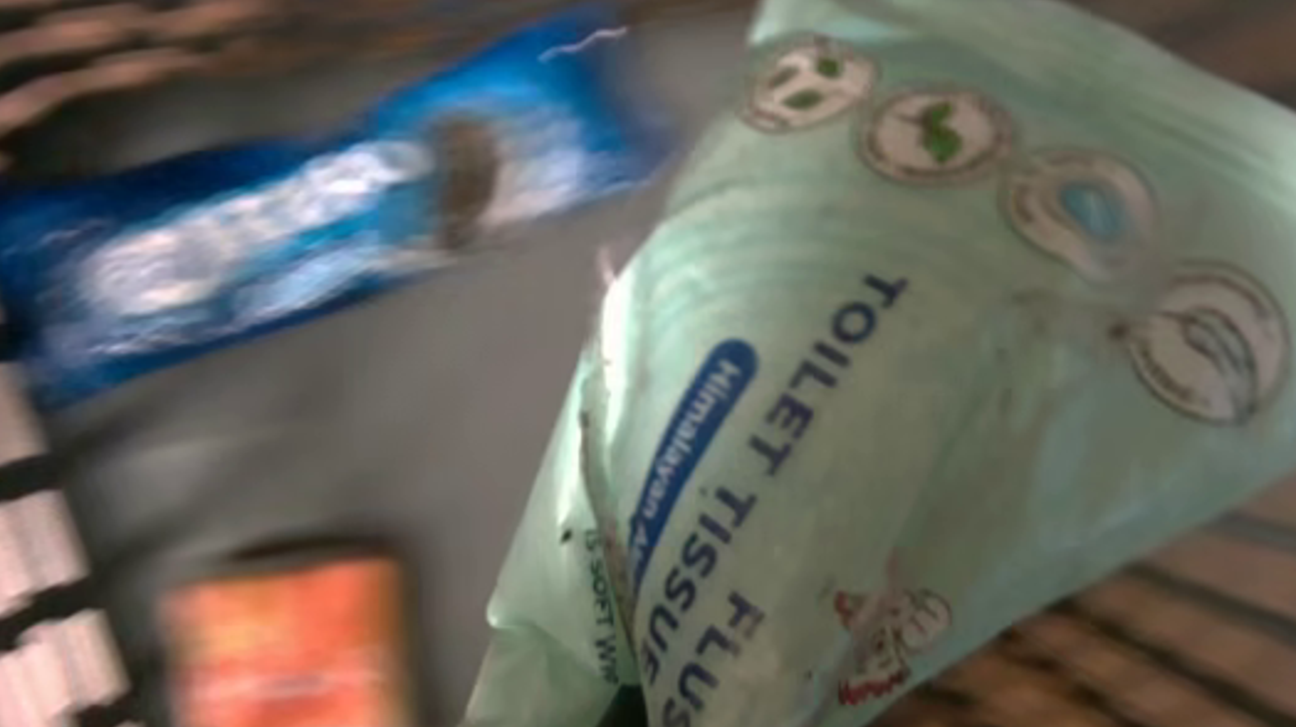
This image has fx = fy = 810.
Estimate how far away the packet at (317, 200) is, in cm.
23.1
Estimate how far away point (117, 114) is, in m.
0.228
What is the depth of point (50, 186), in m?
0.221
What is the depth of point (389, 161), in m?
0.234
